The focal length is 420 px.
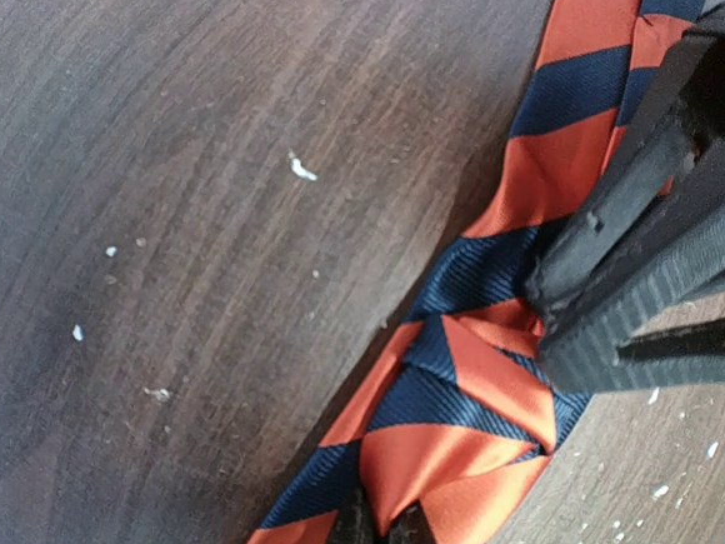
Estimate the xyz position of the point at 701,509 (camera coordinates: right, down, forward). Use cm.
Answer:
(14.1, 9.8, 11.6)

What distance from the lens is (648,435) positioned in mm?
110

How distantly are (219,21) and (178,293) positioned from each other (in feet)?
0.229

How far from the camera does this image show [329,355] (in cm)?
9.4

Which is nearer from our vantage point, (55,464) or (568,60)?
(55,464)

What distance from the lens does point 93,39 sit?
0.086 meters

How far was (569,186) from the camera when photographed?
0.325 ft

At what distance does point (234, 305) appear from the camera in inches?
3.60

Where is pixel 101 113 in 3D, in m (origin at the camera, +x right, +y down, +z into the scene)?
(-0.065, -0.040, 0.087)

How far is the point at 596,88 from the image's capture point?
0.102m

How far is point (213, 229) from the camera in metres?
0.091

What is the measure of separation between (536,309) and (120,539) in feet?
0.407

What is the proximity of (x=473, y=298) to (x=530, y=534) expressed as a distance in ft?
0.250

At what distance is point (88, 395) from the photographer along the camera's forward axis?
0.277ft

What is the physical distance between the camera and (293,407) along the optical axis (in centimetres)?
9.3

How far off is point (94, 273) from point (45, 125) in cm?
4.3

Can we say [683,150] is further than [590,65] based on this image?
No

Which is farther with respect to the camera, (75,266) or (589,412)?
(589,412)

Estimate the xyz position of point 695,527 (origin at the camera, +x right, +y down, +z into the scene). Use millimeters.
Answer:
(140, 107, 115)

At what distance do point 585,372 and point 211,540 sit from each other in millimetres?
97

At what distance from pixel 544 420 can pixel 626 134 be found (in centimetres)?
6.8
